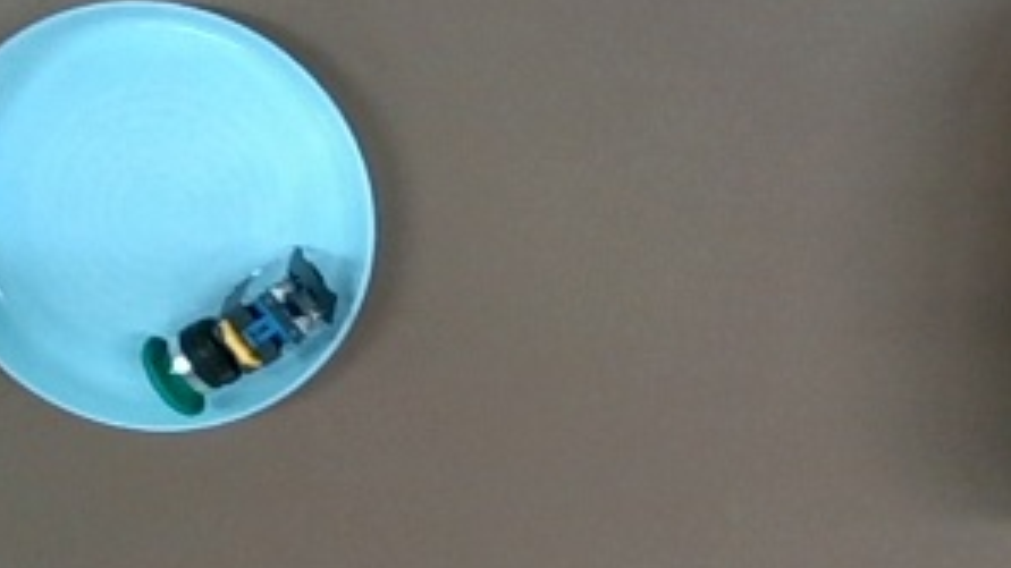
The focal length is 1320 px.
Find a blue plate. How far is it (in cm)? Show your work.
Location: (141, 154)
Edge pixels: (1, 365), (302, 65)
Apparent size = √((302 − 1)² + (365 − 65)²) = 425 px
True size ≈ 18.5 cm
Depth = focal length × true size / apparent size = 1320 × 18.5 / 425 = 57.5 cm
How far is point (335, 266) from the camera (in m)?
0.562
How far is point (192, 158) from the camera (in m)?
0.555
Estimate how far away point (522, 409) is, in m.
0.587
